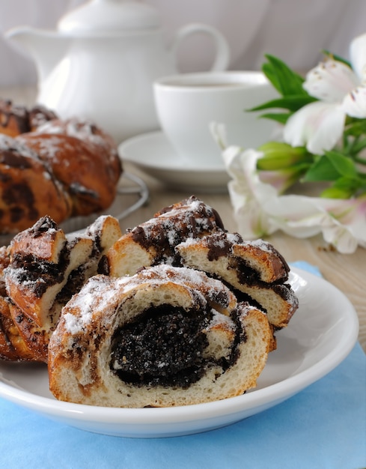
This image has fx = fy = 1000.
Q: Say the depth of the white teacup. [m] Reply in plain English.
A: It's roughly 0.744 metres from the lens.
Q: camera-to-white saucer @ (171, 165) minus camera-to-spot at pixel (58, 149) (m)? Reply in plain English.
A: About 0.113 metres.
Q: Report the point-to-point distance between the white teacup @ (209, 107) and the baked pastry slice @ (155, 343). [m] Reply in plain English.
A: 0.343 metres
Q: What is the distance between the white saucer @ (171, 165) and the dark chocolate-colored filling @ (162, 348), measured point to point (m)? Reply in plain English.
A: It comes to 0.365 metres.
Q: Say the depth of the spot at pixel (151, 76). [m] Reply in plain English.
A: I'd estimate 0.865 metres.
